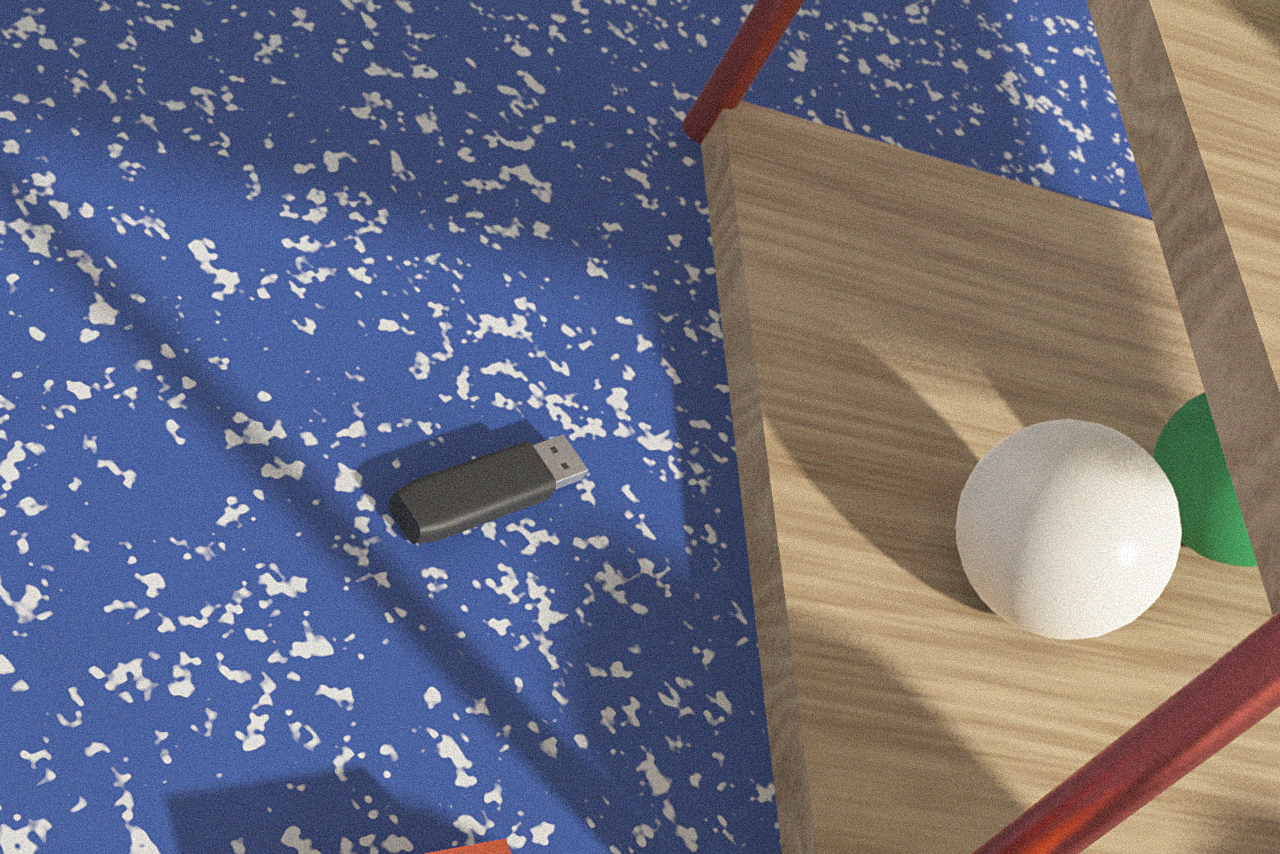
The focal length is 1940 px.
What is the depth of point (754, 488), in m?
0.516
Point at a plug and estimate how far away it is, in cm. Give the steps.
Position in the image: (484, 489)
Edges: (476, 458), (499, 517)
Apparent span = √((499 - 476)² + (517 - 458)²) = 63 px
True span ≈ 1.6 cm
Distance from the camera = focal length × true span / apparent span = 1940 × 1.6 / 63 = 49.3 cm
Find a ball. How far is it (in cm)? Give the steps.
Position in the image: (1068, 529)
Edges: (989, 451), (1146, 608)
Apparent span = √((1146 - 989)² + (608 - 451)²) = 222 px
True span ≈ 5.5 cm
Distance from the camera = focal length × true span / apparent span = 1940 × 5.5 / 222 = 48.1 cm
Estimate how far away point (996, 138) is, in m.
0.673
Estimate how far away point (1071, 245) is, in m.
0.626
